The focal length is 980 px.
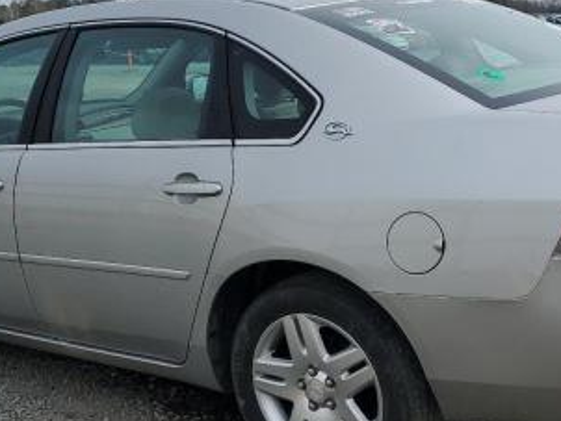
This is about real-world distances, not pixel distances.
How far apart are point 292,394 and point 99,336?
0.90 meters

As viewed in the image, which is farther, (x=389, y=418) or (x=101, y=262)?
(x=101, y=262)

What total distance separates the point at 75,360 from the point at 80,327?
0.82 metres

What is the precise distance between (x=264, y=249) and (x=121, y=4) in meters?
1.36

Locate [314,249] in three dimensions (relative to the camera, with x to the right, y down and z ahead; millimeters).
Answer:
(101, 115, 2846)

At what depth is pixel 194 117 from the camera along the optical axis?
3303 mm

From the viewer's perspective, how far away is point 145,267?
10.9ft

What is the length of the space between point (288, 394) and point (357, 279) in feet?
1.75

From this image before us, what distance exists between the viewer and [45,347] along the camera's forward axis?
387cm

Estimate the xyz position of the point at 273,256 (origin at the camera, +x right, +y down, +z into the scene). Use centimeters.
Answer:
(-2, 14, 296)

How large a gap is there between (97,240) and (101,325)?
35 centimetres

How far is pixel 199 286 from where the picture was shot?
3.20m

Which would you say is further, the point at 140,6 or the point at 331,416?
the point at 140,6

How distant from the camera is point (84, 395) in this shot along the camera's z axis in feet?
13.2

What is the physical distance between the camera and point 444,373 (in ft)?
8.88

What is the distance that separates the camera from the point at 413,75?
2.89 meters

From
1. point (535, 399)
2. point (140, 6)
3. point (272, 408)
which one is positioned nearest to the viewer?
point (535, 399)

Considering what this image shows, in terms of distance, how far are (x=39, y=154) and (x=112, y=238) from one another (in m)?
0.54

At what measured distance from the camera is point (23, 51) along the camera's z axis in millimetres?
3991

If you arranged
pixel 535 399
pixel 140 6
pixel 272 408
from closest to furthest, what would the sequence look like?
1. pixel 535 399
2. pixel 272 408
3. pixel 140 6

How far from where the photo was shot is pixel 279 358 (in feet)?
10.2

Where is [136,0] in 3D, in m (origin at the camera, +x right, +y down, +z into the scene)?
(-0.55, -0.81, 3.83)
